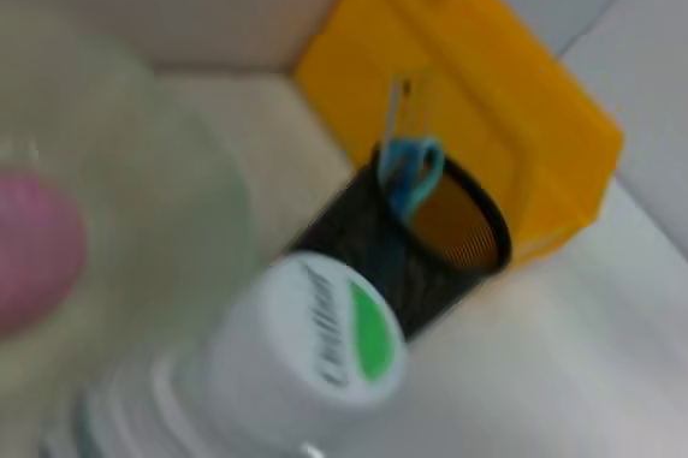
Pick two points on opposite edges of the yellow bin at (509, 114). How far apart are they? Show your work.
Physical span: about 22.9 cm
Edge pixels: (331, 16), (607, 185)
Apparent span = sqrt((607 - 331)^2 + (185 - 16)^2) = 324 px
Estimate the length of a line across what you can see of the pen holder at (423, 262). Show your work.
Physical span: about 7.2 cm
Edge pixels: (349, 183), (468, 291)
Apparent span = sqrt((468 - 349)^2 + (291 - 183)^2) = 161 px
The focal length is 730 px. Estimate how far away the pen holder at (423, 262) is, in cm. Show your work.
Distance = focal length * physical span / apparent span = 730 * 7.2 / 161 = 32.6 cm
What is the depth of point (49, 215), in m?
0.271
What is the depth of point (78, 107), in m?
0.341
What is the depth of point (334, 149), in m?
0.510
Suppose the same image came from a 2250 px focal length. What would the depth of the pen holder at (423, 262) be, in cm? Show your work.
Distance = focal length * physical span / apparent span = 2250 * 7.2 / 161 = 100.6 cm
